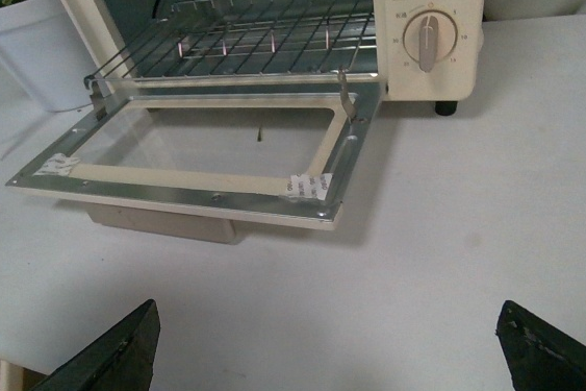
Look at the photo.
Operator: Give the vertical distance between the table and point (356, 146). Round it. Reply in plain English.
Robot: Its height is 4 cm.
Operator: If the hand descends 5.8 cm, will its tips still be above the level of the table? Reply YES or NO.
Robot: YES
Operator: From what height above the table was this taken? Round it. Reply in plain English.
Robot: It's 21 cm up.
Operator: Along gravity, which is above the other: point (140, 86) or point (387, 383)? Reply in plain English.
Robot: It's point (140, 86).
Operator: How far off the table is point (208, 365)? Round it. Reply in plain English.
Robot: It's 0 cm up.
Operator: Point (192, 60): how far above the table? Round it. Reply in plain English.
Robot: Its height is 4 cm.
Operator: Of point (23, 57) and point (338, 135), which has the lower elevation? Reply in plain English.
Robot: It's point (338, 135).
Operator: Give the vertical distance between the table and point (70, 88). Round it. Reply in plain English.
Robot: Its height is 3 cm.
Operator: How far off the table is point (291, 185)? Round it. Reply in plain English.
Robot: It's 4 cm up.
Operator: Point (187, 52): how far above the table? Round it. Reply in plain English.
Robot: Its height is 4 cm.
